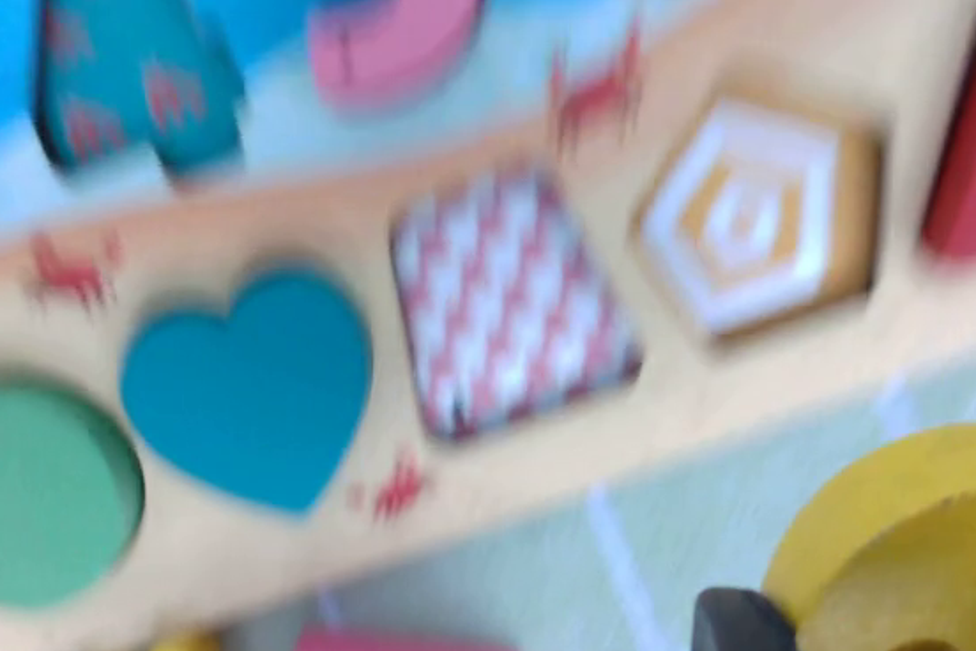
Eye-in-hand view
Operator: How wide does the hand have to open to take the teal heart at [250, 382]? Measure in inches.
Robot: About 1.3in across.
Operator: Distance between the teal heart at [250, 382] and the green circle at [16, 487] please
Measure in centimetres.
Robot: Estimated: 4.0cm.
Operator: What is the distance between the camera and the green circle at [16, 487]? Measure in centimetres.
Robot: I'd estimate 16.3cm.
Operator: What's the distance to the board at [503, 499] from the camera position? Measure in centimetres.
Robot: Depth: 16.7cm.
